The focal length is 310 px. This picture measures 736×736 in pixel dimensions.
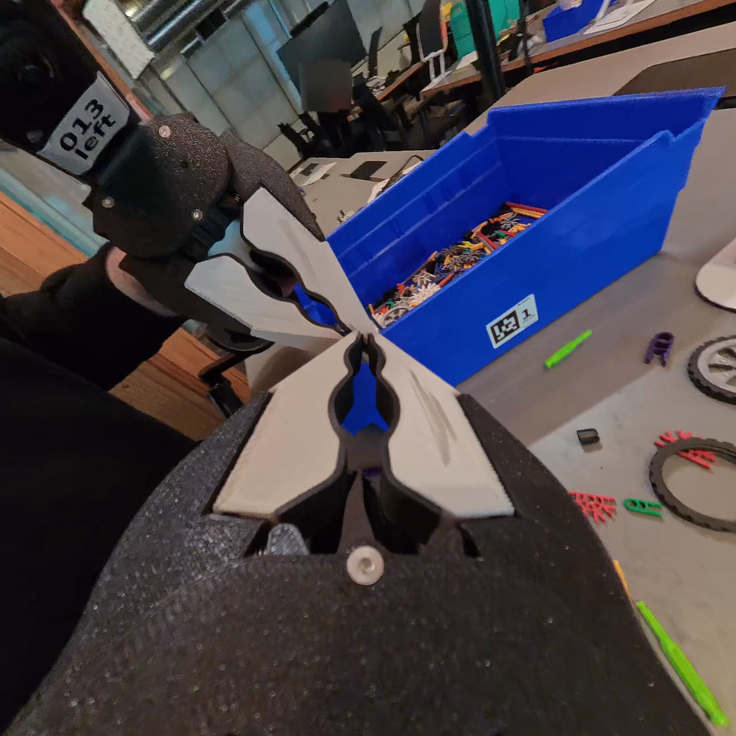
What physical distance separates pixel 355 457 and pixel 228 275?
0.609 ft

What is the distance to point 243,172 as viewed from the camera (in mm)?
153

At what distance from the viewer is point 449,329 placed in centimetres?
21.4

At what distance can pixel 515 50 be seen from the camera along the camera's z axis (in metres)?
1.78

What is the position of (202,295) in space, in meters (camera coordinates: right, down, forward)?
(-0.082, -0.036, 0.154)

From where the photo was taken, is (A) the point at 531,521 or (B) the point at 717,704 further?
(B) the point at 717,704

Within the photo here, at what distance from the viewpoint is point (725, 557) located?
0.14m

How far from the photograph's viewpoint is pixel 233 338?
352 mm

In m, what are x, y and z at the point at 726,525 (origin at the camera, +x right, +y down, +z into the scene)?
(0.161, 0.071, 0.139)

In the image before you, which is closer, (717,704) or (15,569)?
(717,704)

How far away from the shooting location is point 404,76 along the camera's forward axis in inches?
126.87

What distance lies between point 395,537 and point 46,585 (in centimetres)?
18.8

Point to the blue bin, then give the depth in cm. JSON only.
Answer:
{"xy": [557, 278], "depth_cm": 22.1}

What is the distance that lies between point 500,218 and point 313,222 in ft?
0.98

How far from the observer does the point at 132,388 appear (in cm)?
55.3

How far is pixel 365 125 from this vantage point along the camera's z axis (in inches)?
124.00

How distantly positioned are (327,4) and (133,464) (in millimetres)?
6823

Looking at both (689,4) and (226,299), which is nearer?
(226,299)
